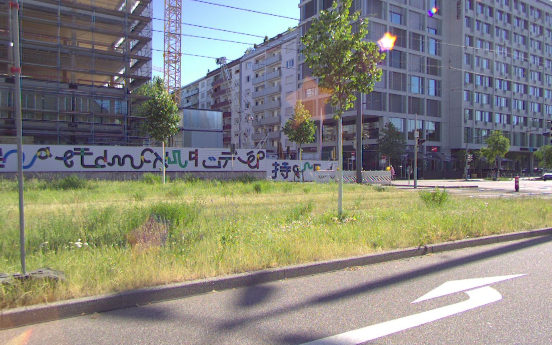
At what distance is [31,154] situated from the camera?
95.0 ft

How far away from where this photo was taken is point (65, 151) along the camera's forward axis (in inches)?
1181

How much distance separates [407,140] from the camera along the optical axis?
5938 centimetres

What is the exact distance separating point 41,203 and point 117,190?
18.1 ft

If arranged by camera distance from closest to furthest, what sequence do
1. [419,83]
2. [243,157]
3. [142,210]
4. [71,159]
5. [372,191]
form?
[142,210]
[372,191]
[71,159]
[243,157]
[419,83]

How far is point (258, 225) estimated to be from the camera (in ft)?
29.5

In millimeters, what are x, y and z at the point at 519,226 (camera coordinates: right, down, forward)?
(5009, 1073, 8536)

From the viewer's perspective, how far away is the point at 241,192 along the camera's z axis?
57.3 ft

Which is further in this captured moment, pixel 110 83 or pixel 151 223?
pixel 110 83

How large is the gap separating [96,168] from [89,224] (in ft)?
80.7

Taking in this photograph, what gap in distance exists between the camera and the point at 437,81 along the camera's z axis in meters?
63.7

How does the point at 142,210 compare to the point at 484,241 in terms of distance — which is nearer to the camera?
the point at 484,241

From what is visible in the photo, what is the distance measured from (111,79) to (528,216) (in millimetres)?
47353

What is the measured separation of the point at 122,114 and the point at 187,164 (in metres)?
10.8

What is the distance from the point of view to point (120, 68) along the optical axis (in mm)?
39313

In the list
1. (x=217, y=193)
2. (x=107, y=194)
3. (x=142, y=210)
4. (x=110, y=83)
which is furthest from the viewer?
(x=110, y=83)

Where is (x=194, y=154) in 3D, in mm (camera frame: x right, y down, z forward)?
(-7340, -1528, 34738)

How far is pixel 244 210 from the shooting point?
1107 centimetres

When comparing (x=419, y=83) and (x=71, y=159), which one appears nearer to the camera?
(x=71, y=159)

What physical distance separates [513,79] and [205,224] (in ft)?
261

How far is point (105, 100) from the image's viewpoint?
3948 centimetres

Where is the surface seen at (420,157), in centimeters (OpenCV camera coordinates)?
(2191, -227, 6158)

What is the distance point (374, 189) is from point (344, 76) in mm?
11242
